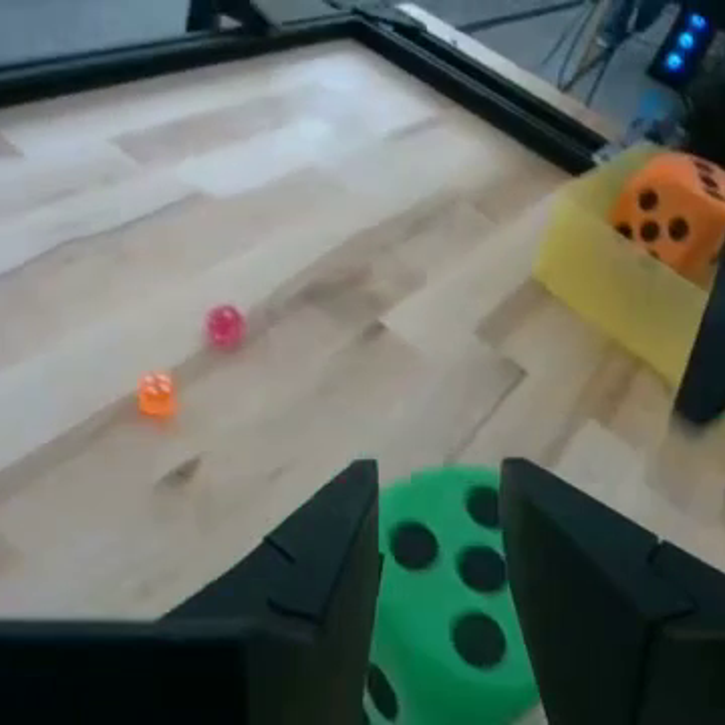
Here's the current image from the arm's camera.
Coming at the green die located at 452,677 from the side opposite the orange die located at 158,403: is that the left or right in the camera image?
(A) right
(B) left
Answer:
(A) right
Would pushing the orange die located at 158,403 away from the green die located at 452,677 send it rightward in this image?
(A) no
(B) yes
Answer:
(A) no
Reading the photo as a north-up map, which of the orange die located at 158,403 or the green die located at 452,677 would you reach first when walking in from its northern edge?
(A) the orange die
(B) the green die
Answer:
(A) the orange die
